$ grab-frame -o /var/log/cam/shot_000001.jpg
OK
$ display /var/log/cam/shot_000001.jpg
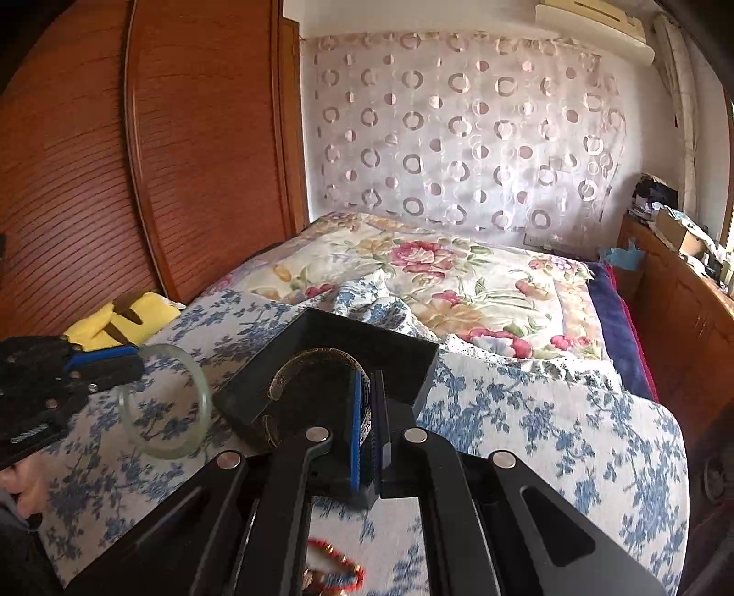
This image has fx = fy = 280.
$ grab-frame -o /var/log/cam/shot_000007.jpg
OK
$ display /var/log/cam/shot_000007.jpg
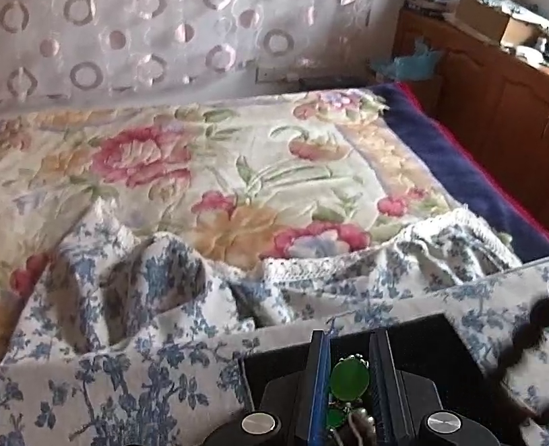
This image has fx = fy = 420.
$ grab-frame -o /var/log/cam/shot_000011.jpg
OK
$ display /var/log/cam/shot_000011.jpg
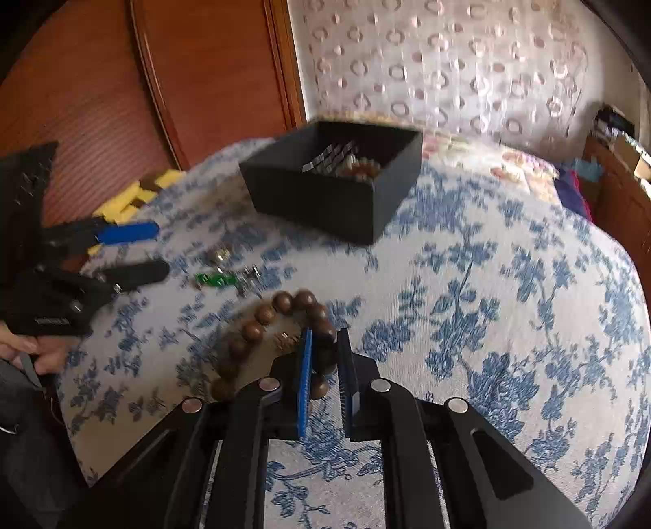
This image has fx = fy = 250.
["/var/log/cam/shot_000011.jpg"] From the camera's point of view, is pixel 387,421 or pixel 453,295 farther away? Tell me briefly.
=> Pixel 453,295 is further away.
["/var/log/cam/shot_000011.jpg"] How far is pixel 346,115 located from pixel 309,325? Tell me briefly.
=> They're about 1420 millimetres apart.
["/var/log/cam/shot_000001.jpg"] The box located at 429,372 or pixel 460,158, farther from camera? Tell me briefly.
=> Looks like pixel 460,158.
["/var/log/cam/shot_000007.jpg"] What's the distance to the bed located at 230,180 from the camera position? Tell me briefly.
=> 955 millimetres, roughly.
